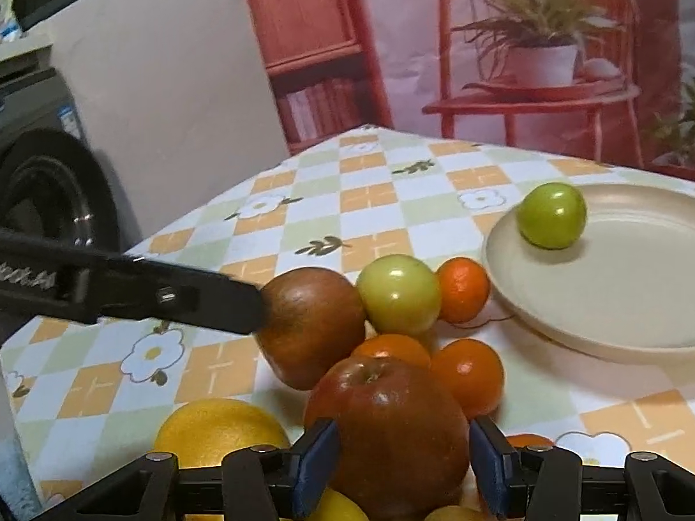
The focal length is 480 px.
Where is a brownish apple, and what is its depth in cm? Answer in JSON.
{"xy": [311, 327], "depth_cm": 21.9}
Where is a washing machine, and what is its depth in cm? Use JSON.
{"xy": [43, 200], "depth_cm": 98.3}
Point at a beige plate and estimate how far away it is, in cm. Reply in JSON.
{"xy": [650, 283], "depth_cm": 27.2}
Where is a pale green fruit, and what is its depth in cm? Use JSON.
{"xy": [399, 295], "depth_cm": 23.8}
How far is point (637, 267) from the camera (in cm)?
28.6
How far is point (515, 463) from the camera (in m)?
0.103
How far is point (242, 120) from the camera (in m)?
1.124
